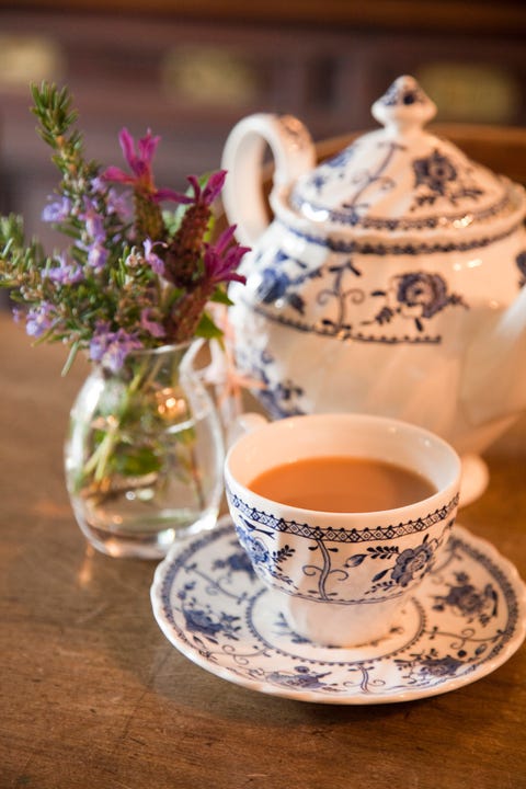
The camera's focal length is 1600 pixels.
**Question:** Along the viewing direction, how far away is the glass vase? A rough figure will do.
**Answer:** About 70 cm from the camera.

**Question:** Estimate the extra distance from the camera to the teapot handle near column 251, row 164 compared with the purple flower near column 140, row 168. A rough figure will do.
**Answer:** Close to 15 cm.

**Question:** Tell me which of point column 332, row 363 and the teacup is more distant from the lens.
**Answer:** Point column 332, row 363 is the farther one.

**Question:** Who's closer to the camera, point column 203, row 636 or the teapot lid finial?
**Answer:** That would be point column 203, row 636.

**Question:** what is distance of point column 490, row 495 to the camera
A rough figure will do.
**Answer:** Depth: 75 cm.

